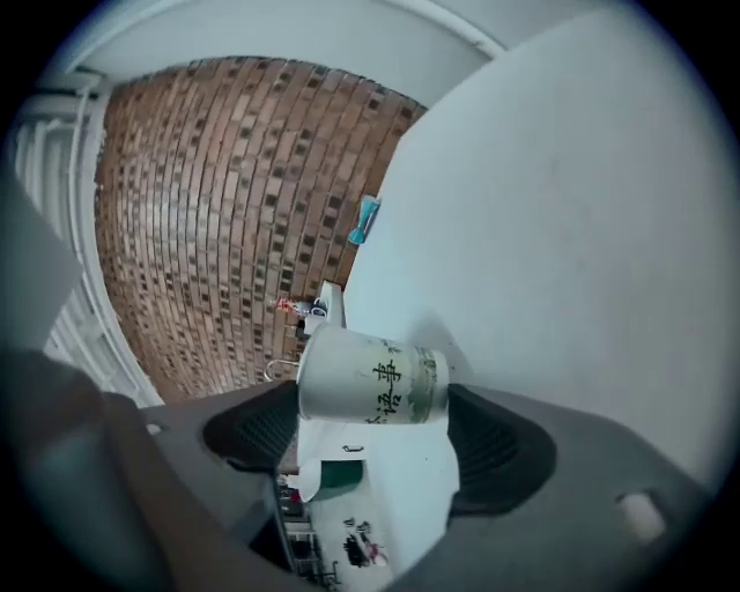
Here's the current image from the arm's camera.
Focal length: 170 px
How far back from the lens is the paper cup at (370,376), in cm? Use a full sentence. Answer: The paper cup at (370,376) lies at roughly 8.8 centimeters from the camera.
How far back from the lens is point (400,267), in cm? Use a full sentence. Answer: Point (400,267) lies at roughly 25.6 centimeters from the camera.
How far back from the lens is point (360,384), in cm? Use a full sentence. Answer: Point (360,384) lies at roughly 9.6 centimeters from the camera.
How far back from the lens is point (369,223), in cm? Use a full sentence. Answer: Point (369,223) lies at roughly 52.4 centimeters from the camera.
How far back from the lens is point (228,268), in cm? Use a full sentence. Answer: Point (228,268) lies at roughly 66.3 centimeters from the camera.
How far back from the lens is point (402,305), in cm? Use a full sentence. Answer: Point (402,305) lies at roughly 22.3 centimeters from the camera.
